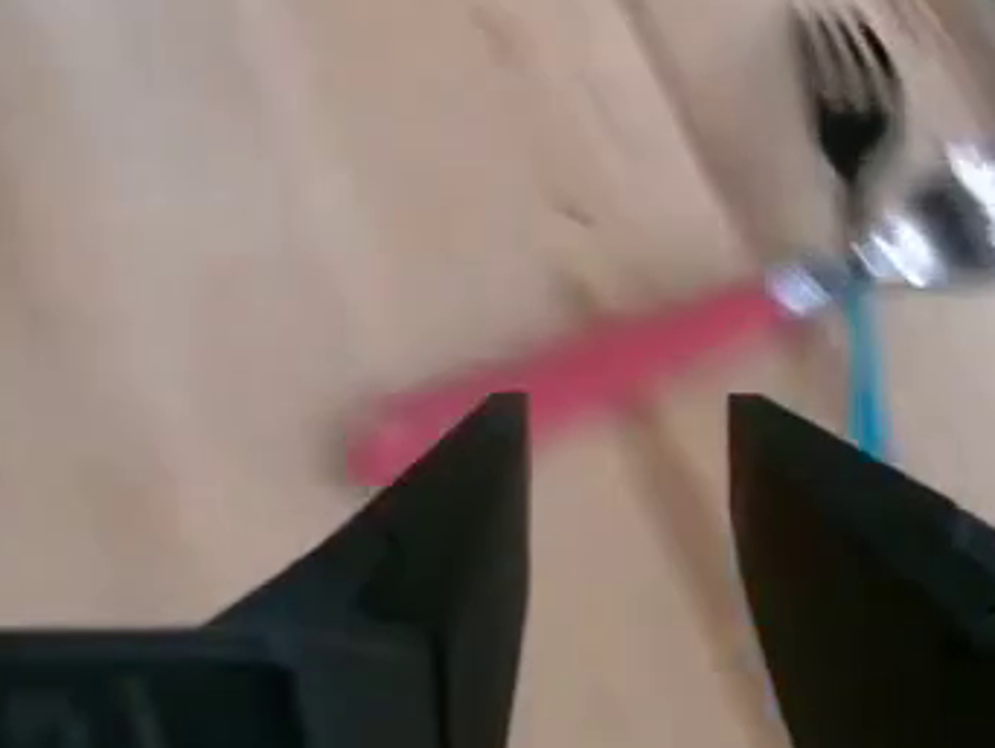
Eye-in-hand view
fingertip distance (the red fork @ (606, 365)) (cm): 9.1
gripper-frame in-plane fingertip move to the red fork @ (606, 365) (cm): right by 0.1, down by 3.4
